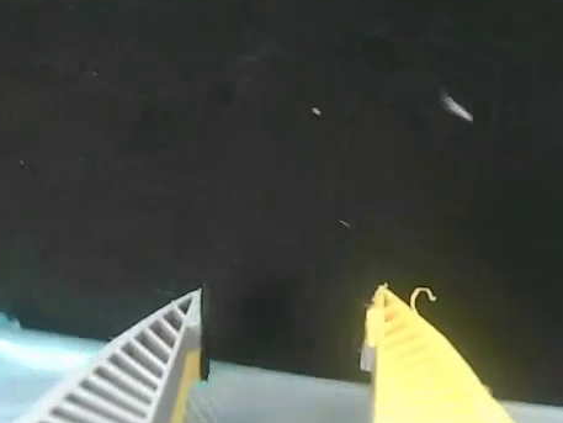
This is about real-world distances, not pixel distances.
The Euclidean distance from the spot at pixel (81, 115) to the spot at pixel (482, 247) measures 5 in.
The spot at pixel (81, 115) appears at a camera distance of 7 in.
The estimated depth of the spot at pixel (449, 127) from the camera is 7 in.
